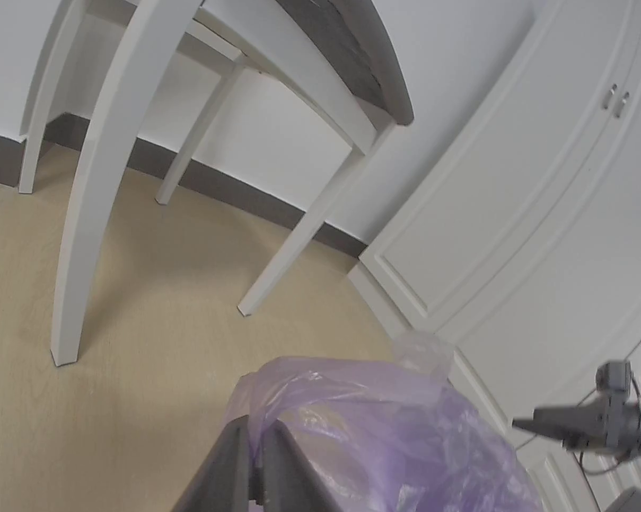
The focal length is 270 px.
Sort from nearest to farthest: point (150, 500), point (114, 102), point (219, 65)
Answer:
point (114, 102) < point (150, 500) < point (219, 65)

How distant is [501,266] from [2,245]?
1.089 metres

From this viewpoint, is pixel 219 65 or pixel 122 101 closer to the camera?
pixel 122 101

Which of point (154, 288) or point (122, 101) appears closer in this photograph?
point (122, 101)

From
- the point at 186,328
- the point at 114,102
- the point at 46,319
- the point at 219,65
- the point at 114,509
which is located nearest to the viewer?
the point at 114,102

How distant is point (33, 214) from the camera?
0.302 metres

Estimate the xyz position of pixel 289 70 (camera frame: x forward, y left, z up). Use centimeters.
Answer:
(19.5, 1.7, 14.6)

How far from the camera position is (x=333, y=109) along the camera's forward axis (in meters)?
0.272

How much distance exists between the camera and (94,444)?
0.170 m

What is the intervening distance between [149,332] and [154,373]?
0.067 m

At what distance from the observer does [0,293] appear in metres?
0.186

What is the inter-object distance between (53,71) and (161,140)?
1.363ft

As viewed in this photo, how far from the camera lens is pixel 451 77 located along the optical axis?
0.994 meters

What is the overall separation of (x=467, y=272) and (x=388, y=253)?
0.938ft

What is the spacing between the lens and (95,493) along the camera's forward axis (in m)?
0.137

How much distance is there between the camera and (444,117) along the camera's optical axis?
3.637 feet

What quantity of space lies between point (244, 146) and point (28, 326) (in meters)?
0.752

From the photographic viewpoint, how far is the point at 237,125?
753 millimetres

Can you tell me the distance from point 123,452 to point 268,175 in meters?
0.866

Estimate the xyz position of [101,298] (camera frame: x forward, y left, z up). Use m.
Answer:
(0.303, 0.304, -0.056)

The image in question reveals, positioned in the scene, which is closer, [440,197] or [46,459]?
[46,459]

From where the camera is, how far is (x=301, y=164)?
3.112ft

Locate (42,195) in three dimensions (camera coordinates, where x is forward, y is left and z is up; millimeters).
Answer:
(343, 508, 133)
